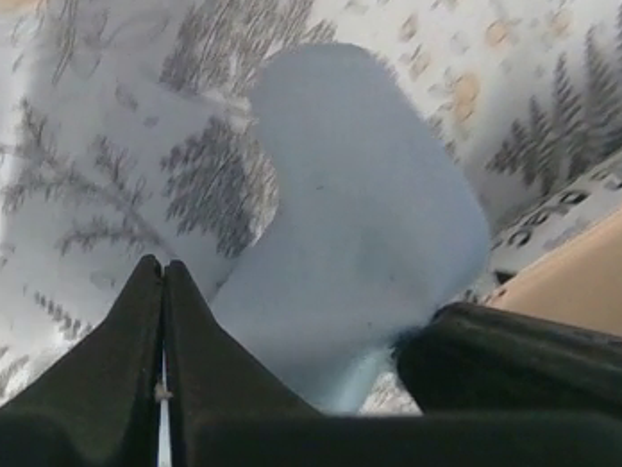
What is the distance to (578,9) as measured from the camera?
319mm

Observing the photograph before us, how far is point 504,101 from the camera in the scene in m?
0.313

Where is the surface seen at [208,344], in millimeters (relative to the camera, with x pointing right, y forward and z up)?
(-14, 102, -14)

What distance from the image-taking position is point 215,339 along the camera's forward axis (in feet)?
0.341

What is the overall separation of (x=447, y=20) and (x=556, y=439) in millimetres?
266

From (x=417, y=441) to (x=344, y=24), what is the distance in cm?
24.1

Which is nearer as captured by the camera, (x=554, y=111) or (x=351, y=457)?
(x=351, y=457)

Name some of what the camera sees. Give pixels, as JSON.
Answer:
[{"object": "light blue cloth", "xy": [347, 224]}]

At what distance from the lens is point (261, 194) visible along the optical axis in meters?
0.265

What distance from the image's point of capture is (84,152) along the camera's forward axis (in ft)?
0.745

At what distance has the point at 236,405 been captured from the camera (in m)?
0.082

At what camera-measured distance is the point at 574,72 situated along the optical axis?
328 mm

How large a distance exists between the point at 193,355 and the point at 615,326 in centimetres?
28.0

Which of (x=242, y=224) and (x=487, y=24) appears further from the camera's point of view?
(x=487, y=24)

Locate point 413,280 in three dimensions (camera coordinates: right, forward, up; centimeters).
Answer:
(1.7, 14.0, -0.8)

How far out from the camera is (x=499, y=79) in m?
0.308

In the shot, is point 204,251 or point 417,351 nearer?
point 417,351

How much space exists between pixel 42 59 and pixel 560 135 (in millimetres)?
217
